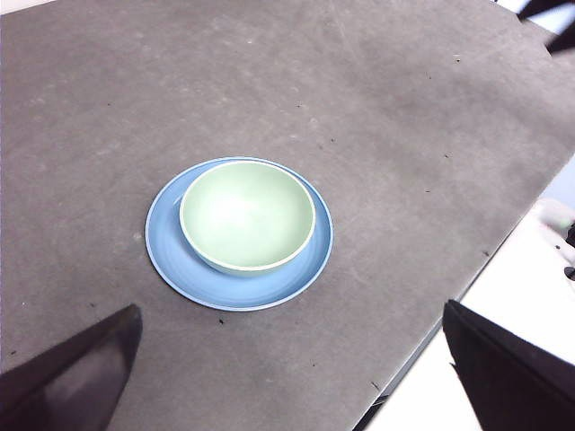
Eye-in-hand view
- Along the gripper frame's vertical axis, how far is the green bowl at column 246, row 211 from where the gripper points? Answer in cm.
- Down by 9.2 cm.
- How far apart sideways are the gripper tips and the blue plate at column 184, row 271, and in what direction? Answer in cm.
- Left by 11.5 cm.
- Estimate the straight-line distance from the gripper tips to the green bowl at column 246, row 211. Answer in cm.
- 36.4 cm.
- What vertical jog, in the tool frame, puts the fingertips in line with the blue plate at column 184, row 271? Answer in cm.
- Down by 13.1 cm.
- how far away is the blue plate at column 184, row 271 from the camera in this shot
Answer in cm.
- 42.2 cm.
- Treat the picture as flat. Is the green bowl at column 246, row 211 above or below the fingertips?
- Above.
